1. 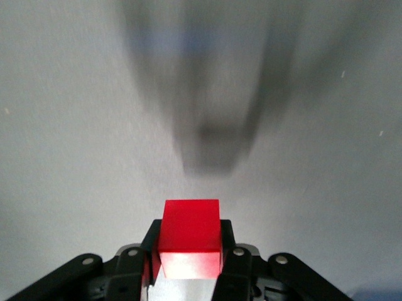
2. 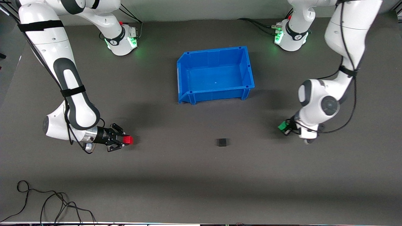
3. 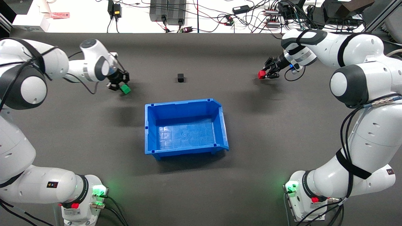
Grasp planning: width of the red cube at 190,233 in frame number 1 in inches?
1.4 inches.
